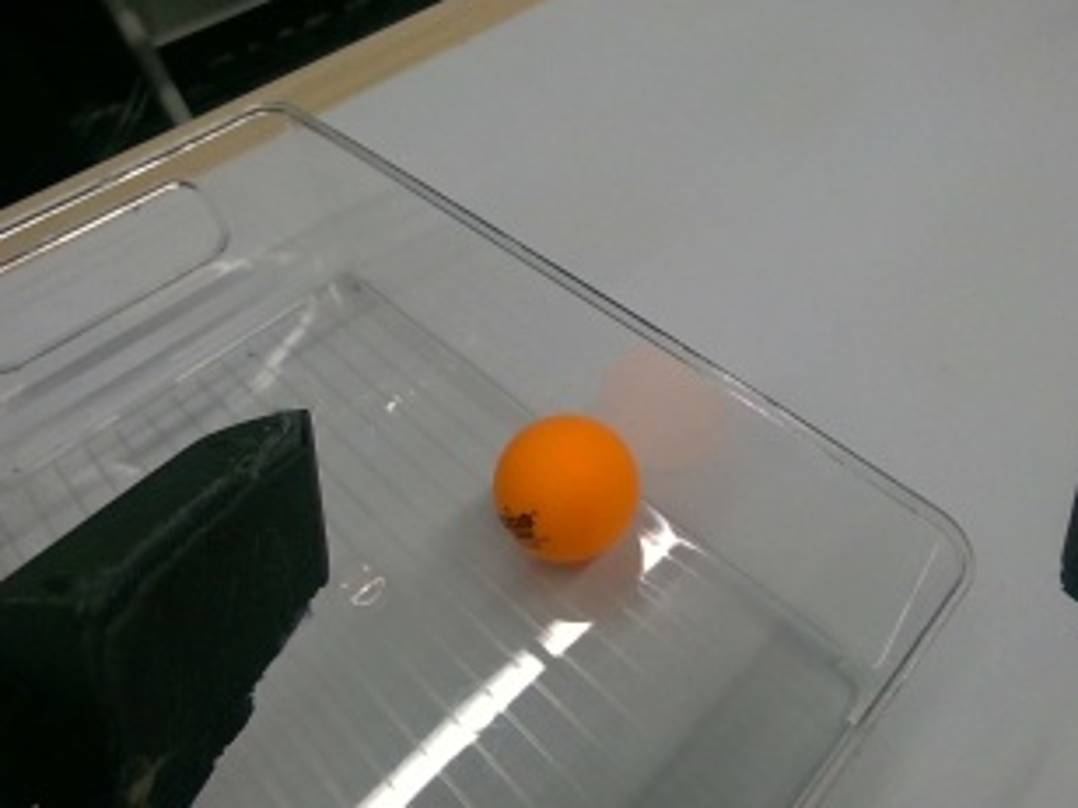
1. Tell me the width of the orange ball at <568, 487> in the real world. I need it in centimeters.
Something like 4.2 cm.
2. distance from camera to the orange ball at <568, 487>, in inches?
7.9 in or so.
